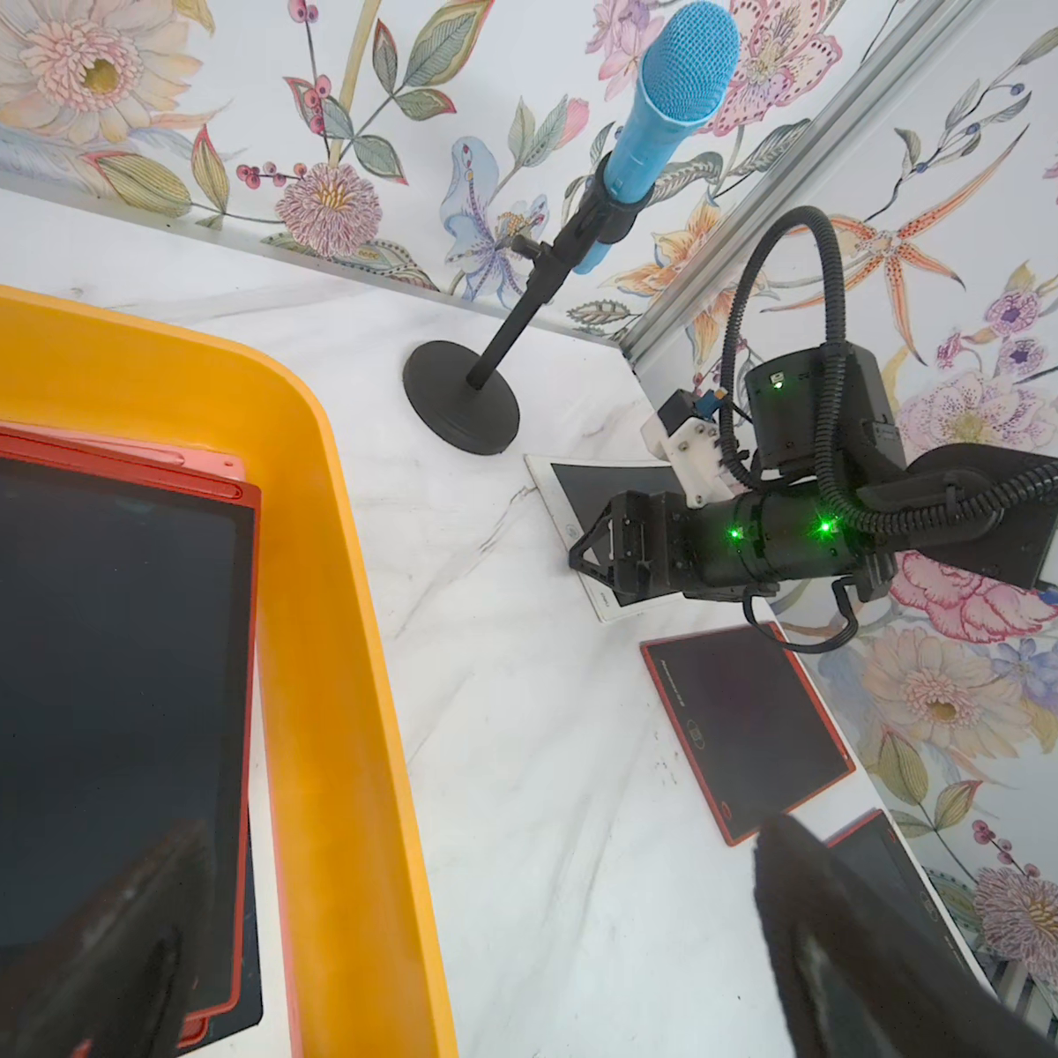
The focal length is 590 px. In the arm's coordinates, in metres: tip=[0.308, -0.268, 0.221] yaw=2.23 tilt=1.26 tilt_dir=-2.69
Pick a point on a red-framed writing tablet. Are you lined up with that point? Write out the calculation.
Red-framed writing tablet: pixel (15, 685)
Going straight down, the gripper lands at: (191, 987)
Offset right in the picture ≈ -0.096 m
Offset up in the picture ≈ 0.079 m
Picture right, in the arm's axes = (cos(yaw), sin(yaw)) = (cos(2.23), sin(2.23)) = (-0.612, 0.790)
Picture up, in the arm's axes = (-sin(yaw), cos(yaw)) = (-0.790, -0.612)
Move = offset right * picture right + offset up * picture up = -0.096 * (-0.612, 0.790) + 0.079 * (-0.790, -0.612) = (-0.004, -0.124) m
New position = tip + move = (0.308, -0.268) + (-0.004, -0.124) = (0.304, -0.392) m
Length of the move = sqrt((-0.004)^2 + (-0.124)^2) = 0.124 m
Lined up (within 0.02 m)? 0.124 >= 0.02, so no
